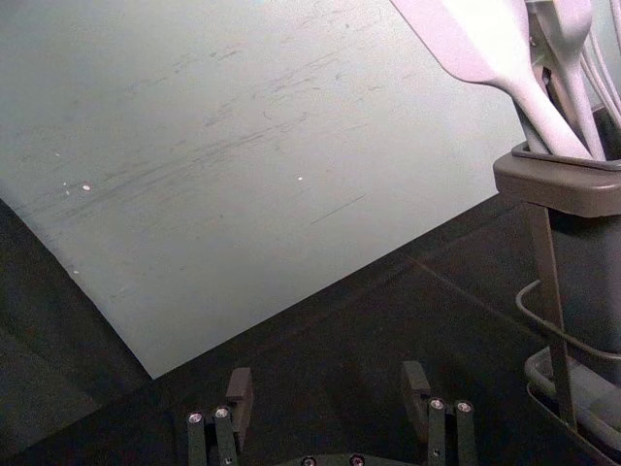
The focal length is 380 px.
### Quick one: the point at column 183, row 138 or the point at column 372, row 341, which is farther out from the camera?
The point at column 183, row 138

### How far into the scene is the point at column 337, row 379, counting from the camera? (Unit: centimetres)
Approximately 32 cm

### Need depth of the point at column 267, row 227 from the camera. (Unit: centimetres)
Approximately 71 cm

